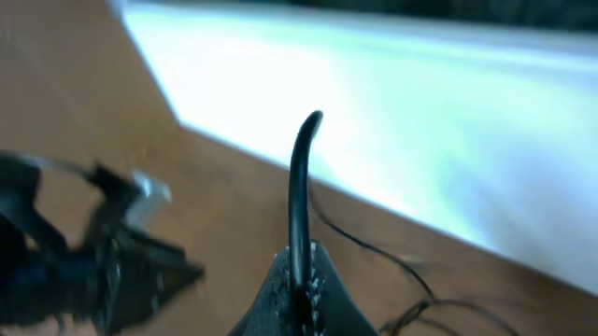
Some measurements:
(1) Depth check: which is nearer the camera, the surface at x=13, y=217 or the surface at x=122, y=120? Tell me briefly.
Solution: Should be the surface at x=13, y=217.
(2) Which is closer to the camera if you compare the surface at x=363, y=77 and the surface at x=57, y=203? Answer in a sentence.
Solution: The surface at x=363, y=77 is closer to the camera.
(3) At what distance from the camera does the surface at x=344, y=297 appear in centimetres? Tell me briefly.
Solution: About 6.7 cm from the camera.
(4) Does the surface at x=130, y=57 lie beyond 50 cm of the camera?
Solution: Yes
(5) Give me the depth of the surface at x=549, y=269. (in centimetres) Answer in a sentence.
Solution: I'd estimate 50.1 cm.
